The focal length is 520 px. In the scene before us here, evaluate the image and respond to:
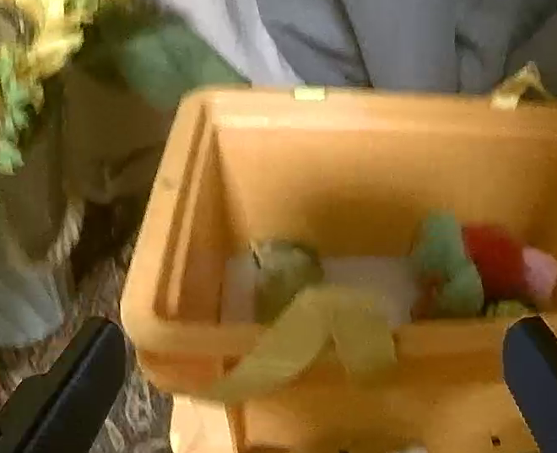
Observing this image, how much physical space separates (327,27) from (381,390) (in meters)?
0.293

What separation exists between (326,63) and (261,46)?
6.0 centimetres

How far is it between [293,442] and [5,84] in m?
0.234

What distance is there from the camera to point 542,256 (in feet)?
1.138

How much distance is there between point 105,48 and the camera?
0.291 meters

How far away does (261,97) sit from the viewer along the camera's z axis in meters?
0.318

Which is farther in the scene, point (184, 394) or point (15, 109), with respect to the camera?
point (184, 394)

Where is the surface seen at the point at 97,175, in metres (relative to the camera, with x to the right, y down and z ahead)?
(-0.163, -0.044, 0.445)

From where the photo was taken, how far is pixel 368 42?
1.125ft

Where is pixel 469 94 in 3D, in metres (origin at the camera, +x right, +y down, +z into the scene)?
(0.147, -0.101, 0.371)

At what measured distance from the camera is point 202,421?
26.0 cm

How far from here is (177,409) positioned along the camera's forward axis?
0.963ft

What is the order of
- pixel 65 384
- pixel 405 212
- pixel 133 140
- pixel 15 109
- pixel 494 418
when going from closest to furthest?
pixel 65 384, pixel 15 109, pixel 494 418, pixel 405 212, pixel 133 140

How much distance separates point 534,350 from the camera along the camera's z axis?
9.1 centimetres

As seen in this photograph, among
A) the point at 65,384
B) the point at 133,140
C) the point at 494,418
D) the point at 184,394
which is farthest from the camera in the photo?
the point at 133,140

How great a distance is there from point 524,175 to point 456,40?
11.1 cm

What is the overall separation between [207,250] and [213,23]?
0.530 ft

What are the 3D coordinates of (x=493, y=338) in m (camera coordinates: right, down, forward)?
(0.083, 0.045, 0.187)

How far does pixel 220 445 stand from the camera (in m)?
0.272

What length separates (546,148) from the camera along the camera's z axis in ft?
1.078

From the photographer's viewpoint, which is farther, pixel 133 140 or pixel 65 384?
pixel 133 140

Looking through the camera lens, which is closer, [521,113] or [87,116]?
[521,113]

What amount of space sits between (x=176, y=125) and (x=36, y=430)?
0.235 m
